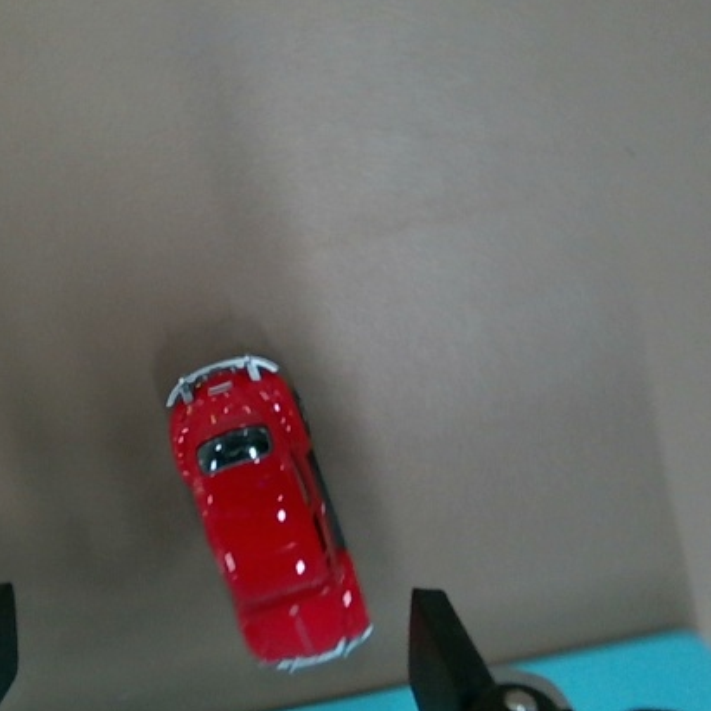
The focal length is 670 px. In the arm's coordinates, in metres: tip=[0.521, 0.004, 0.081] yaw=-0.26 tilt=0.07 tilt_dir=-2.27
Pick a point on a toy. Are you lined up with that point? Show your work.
Toy: at (243, 445)
Spot straight below the gripper: (231, 527)
Gap right in the picture ≈ 0.003 m
Gap up in the picture ≈ 0.027 m
Picture right, in the arm's axes = (cos(yaw), sin(yaw)) = (cos(-0.26), sin(-0.26)) = (0.966, -0.257)
Picture up, in the arm's axes = (-sin(yaw), cos(yaw)) = (0.257, 0.966)
Move = gap right * picture right + gap up * picture up = 0.003 * (0.966, -0.257) + 0.027 * (0.257, 0.966) = (0.010, 0.025) m
New position = tip + move = (0.521, 0.004) + (0.010, 0.025) = (0.531, 0.029) m
Length of the move = sqrt(0.010^2 + 0.025^2) = 0.027 m
Lined up (within 0.02 m)? 0.027 >= 0.02, so no
